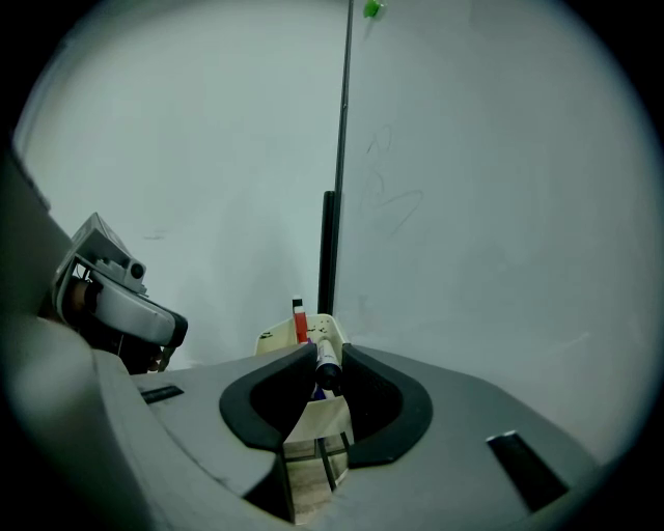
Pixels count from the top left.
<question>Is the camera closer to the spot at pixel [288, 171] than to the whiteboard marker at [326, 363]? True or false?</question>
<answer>false</answer>
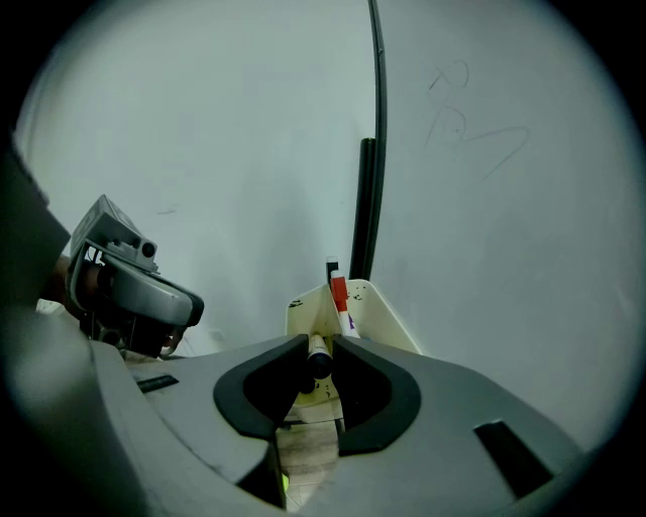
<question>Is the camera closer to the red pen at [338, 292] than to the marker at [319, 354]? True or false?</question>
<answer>false</answer>
